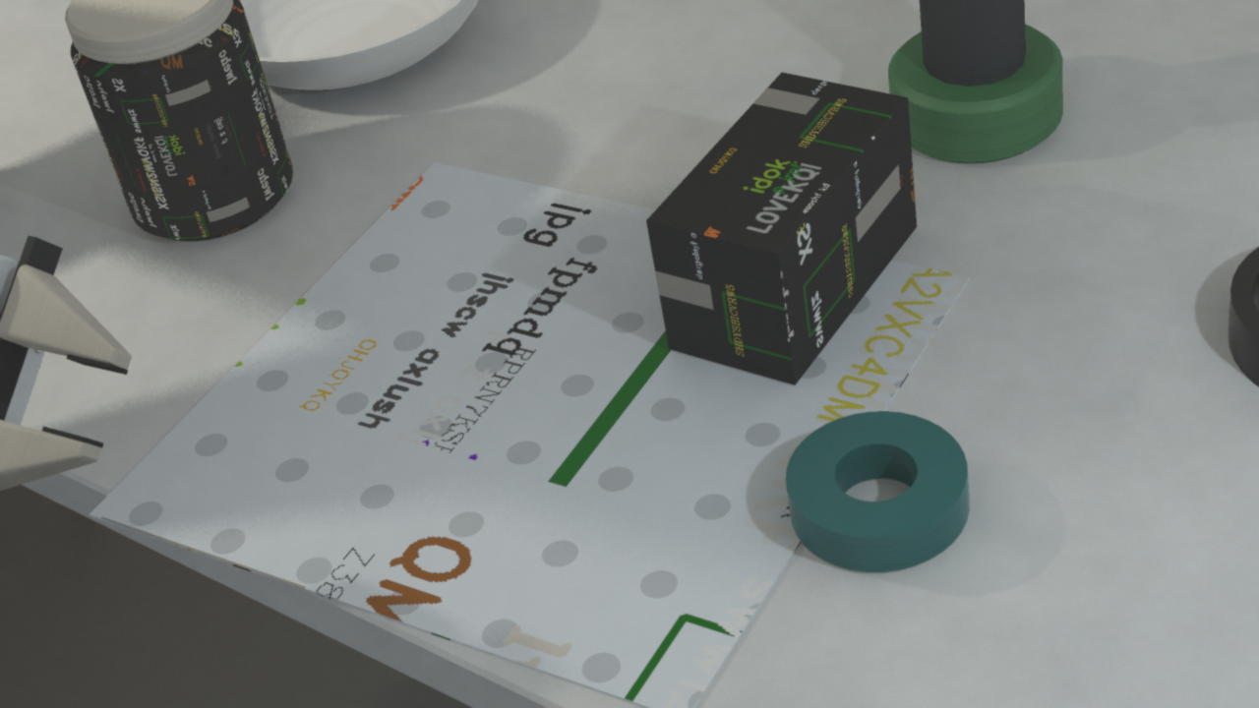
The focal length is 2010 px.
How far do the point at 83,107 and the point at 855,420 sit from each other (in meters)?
0.532

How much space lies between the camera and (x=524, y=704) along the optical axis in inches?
29.53

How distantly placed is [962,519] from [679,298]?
162 millimetres

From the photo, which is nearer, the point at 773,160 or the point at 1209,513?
the point at 1209,513

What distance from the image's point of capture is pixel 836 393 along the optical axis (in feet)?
2.767

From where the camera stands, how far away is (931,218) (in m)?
0.927

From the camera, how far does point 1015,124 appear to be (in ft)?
3.078

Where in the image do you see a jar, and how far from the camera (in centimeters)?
[181,112], 94.8 centimeters

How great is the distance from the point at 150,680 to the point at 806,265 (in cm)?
127.7

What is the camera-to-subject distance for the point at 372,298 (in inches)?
37.08

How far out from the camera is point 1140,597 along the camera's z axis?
0.736 metres

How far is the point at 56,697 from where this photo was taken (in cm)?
193.7

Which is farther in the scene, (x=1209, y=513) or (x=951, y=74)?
(x=951, y=74)

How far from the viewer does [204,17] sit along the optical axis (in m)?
0.935

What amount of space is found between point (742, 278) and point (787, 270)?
0.068 ft

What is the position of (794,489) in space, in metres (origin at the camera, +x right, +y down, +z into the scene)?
(0.064, 0.052, 0.777)

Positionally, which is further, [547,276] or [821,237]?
[547,276]

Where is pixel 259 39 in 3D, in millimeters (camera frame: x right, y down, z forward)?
(-208, -177, 1130)
